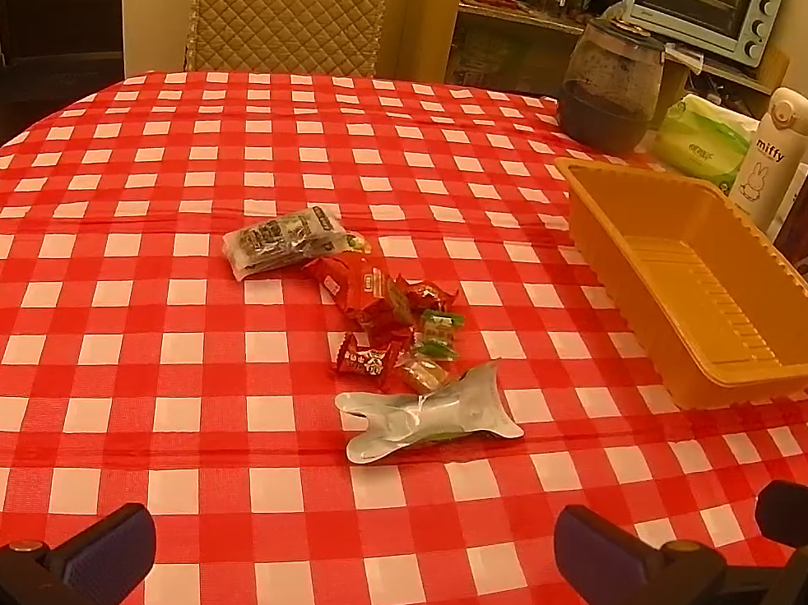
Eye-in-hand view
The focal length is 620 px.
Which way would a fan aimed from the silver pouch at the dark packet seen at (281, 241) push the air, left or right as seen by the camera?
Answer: left
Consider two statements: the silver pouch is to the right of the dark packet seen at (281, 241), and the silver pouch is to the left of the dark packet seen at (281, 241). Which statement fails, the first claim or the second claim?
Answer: the second claim
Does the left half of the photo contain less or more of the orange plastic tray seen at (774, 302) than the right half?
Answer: less
